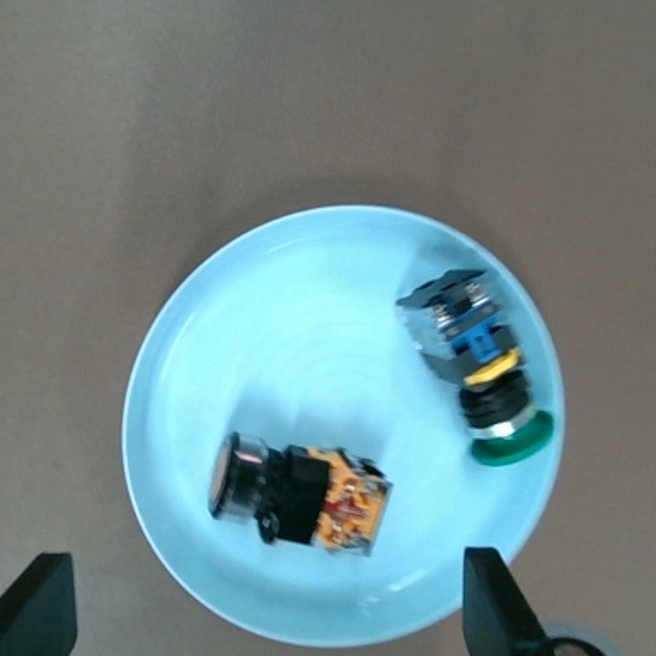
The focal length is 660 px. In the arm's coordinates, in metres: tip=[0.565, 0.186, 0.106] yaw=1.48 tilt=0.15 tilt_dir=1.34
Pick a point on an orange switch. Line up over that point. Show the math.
Orange switch: at (300, 496)
Where the gripper would land: (250, 447)
Error right in the image ≈ 0.019 m
Error up in the image ≈ -0.018 m
Image right, in the arm's axes = (cos(yaw), sin(yaw)) = (cos(1.48), sin(1.48)) = (0.091, 0.996)
Image up, in the arm's axes = (-sin(yaw), cos(yaw)) = (-0.996, 0.091)
Move = error right · image right + error up · image up = 0.019 · (0.091, 0.996) + (-0.018) · (-0.996, 0.091) = (0.020, 0.017) m
New position = tip + move = (0.565, 0.186) + (0.020, 0.017) = (0.585, 0.203) m
Length of the move = √(0.020² + 0.017²) = 0.026 m
Lined up before the move (within 0.02 m)? 0.026 ≥ 0.02, so no
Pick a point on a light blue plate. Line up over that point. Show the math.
Light blue plate: at (172, 394)
Where the gripper would land: (250, 447)
Error right in the image ≈ -0.030 m
Error up in the image ≈ 0.019 m
Image right, in the arm's axes = (cos(yaw), sin(yaw)) = (cos(1.48), sin(1.48)) = (0.091, 0.996)
Image up, in the arm's axes = (-sin(yaw), cos(yaw)) = (-0.996, 0.091)
Move = error right · image right + error up · image up = -0.030 · (0.091, 0.996) + 0.019 · (-0.996, 0.091) = (-0.022, -0.028) m
New position = tip + move = (0.565, 0.186) + (-0.022, -0.028) = (0.543, 0.158) m
Length of the move = √((-0.022)² + (-0.028)²) = 0.036 m
Lined up before the move (within 0.02 m)? 0.036 ≥ 0.02, so no
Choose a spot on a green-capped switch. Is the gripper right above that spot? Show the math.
Green-capped switch: at (479, 368)
Where the gripper would land: (250, 447)
Error right in the image ≈ 0.091 m
Error up in the image ≈ 0.029 m
Image right, in the arm's axes = (cos(yaw), sin(yaw)) = (cos(1.48), sin(1.48)) = (0.091, 0.996)
Image up, in the arm's axes = (-sin(yaw), cos(yaw)) = (-0.996, 0.091)
Move = error right · image right + error up · image up = 0.091 · (0.091, 0.996) + 0.029 · (-0.996, 0.091) = (-0.021, 0.093) m
New position = tip + move = (0.565, 0.186) + (-0.021, 0.093) = (0.544, 0.279) m
Length of the move = √((-0.021)² + 0.093²) = 0.095 m
Lined up (within 0.02 m)? 0.095 ≥ 0.02, so no
